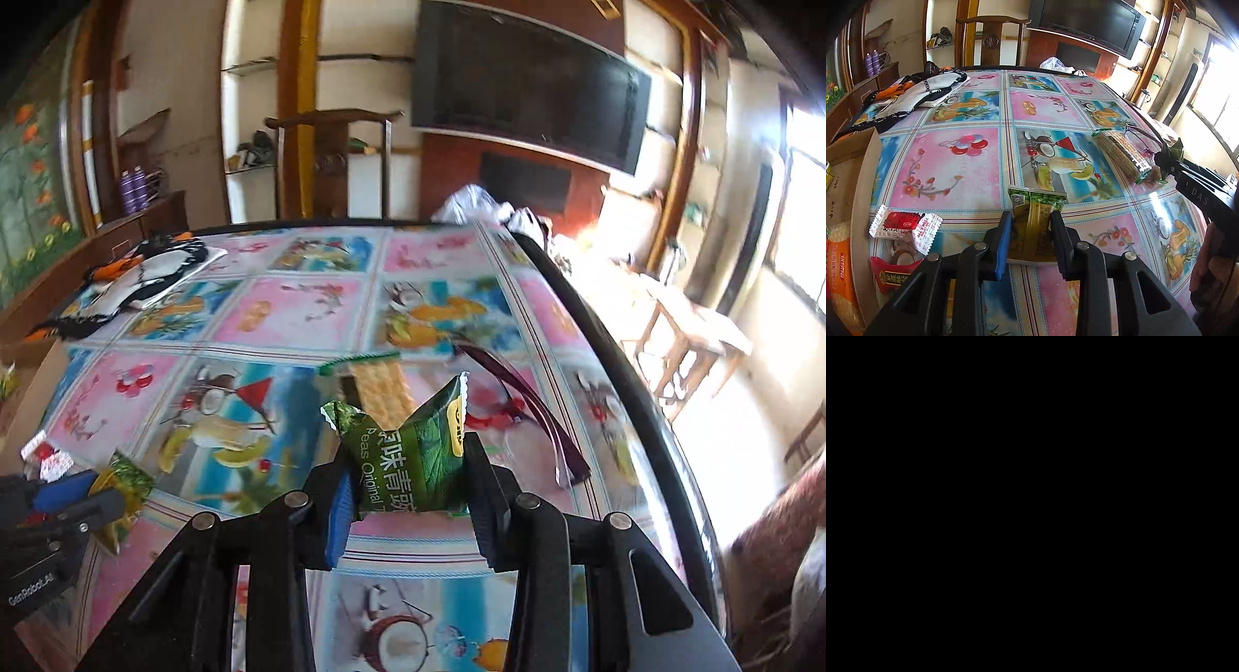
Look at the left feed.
From the camera's point of view, is the surface at x=242, y=226 or the green pea pouch seen at x=407, y=456 farther away?
the surface at x=242, y=226
Say which is nearer to the lens: the surface at x=484, y=620 or the surface at x=528, y=142.
the surface at x=484, y=620
what depth is the surface at x=447, y=609 at
~11.3cm
Tell me which of the surface at x=393, y=496 and the surface at x=151, y=403 sits nearer to the lens.
the surface at x=393, y=496
Roughly how far is the green pea pouch seen at x=407, y=456 from the surface at x=447, y=609 in the actual scene?
~9.2cm
